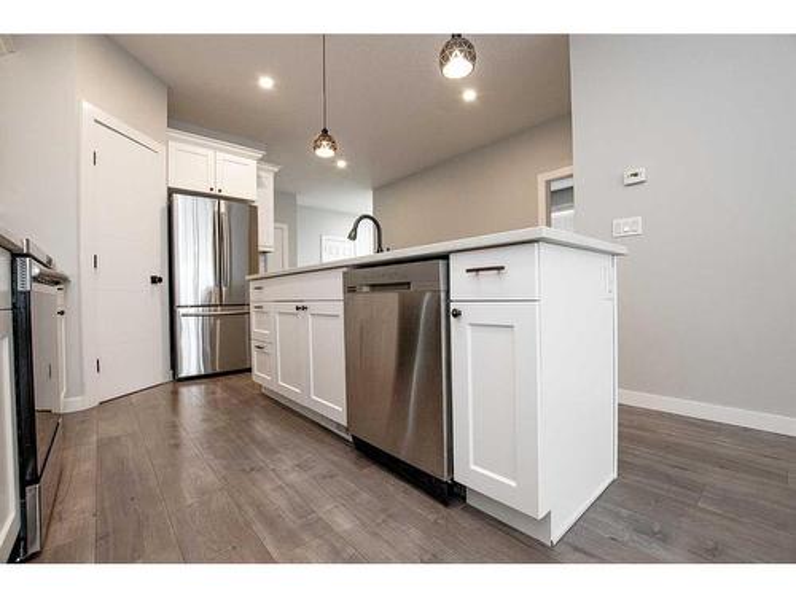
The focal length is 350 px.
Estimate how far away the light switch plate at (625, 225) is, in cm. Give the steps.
Opposite edges: (611, 228), (643, 225)
Physical size ≈ 19.3 cm
Size in pixels = √((643 − 611)² + (228 − 225)²) = 32 px
Depth = focal length × physical size ÷ size in pixels = 350 × 19.3 ÷ 32 = 211.1 cm
